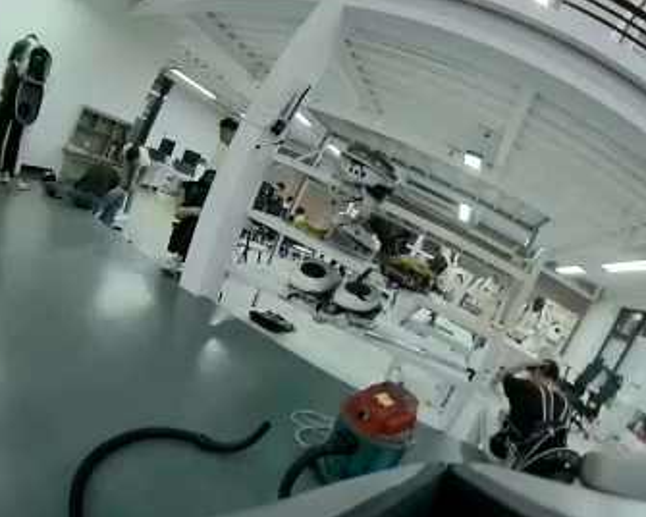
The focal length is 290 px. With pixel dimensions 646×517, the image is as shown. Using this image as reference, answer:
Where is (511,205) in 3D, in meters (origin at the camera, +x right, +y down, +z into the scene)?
(1.314, -0.445, 1.819)

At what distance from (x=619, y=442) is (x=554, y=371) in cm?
324.6

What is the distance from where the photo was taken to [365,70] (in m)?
3.33

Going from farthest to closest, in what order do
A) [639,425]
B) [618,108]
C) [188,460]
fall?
1. [639,425]
2. [618,108]
3. [188,460]

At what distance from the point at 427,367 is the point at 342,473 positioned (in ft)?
3.10

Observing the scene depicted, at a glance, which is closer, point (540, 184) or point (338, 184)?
point (338, 184)

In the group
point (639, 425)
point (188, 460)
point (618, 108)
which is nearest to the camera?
point (188, 460)

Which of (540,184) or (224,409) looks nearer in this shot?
(224,409)

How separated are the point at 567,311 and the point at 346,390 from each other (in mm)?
4702

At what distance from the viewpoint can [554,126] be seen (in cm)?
202.1

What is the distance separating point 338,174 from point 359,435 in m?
1.57

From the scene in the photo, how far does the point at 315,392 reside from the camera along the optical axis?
1610mm

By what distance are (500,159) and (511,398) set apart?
2811mm

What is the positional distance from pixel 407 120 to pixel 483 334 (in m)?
3.45

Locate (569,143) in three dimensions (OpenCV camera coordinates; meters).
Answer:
(2.151, -1.231, 2.048)

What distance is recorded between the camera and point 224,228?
89.12 inches

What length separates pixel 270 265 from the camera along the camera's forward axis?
8.973 ft

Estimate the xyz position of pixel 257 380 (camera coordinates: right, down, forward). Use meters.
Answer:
(-0.379, 0.631, 1.545)

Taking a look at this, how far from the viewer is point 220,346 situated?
1.76m

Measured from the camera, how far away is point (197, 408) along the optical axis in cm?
120.2

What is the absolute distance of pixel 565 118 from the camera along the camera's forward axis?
1.83 meters

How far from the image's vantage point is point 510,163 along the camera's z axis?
3.11m

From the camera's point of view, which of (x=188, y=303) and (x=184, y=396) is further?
(x=188, y=303)
